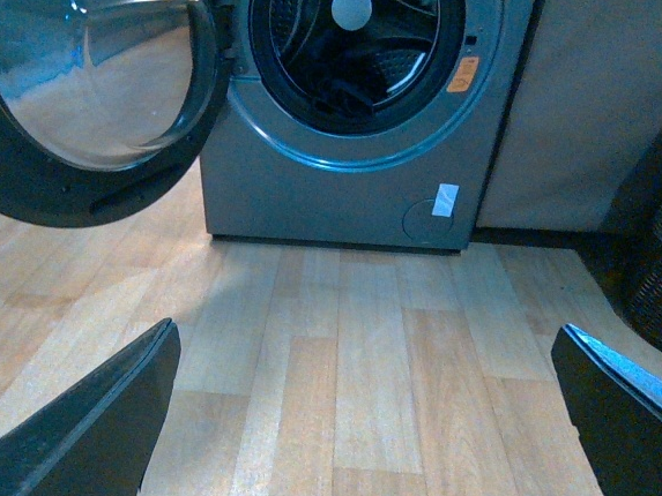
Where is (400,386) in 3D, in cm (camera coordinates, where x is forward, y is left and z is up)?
(78.9, -11.8, -23.8)

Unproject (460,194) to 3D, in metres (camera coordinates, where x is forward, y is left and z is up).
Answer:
(1.043, -0.290, 0.120)

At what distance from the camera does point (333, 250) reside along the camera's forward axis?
1.13 m

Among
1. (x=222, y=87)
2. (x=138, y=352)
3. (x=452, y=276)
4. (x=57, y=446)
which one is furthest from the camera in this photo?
(x=452, y=276)

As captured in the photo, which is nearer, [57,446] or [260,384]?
[57,446]

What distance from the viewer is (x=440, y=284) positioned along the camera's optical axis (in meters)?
1.04

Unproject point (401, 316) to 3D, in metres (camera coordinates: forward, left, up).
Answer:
(0.937, -0.142, -0.139)

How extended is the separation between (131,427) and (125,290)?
3.127 feet

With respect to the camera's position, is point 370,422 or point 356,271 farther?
point 356,271

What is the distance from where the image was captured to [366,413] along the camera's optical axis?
2.419 feet

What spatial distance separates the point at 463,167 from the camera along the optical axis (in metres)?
1.00

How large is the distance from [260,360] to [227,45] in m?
0.57

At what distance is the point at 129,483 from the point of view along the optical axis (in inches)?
3.22

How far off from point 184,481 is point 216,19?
0.73m

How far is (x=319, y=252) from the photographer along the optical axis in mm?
1121

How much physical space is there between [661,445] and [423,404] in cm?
73.1

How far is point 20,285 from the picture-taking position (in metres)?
0.94

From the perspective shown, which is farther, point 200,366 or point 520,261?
point 520,261

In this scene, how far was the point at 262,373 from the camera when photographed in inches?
31.25

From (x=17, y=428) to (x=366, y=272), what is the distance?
1.00m

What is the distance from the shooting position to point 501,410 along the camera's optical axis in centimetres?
76.6

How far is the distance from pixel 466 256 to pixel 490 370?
36.6 cm

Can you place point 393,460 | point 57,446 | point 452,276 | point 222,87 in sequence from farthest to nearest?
1. point 452,276
2. point 222,87
3. point 393,460
4. point 57,446
